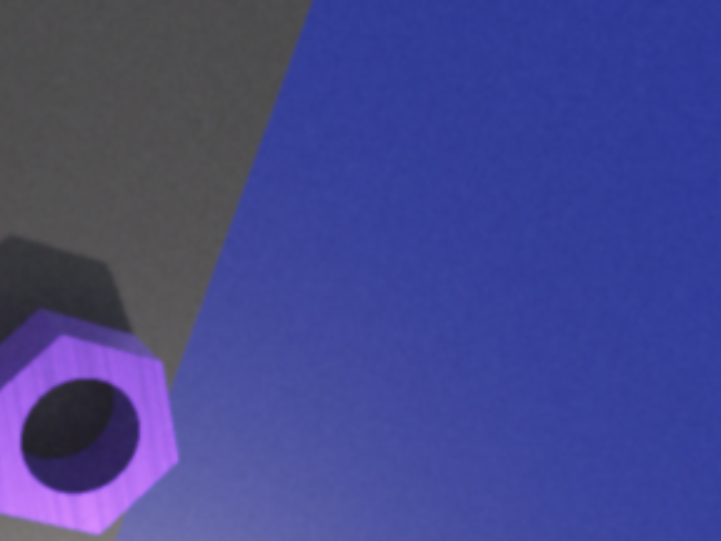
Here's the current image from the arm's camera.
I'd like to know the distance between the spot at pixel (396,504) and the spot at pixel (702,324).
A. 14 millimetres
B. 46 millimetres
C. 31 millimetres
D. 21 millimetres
B.
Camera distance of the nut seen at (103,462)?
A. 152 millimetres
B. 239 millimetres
A.
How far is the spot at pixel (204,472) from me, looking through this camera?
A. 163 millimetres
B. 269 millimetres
A.
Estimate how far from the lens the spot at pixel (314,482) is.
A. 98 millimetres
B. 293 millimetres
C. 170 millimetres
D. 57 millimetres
C.
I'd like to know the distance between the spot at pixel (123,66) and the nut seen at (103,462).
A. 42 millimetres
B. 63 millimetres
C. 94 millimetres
A.
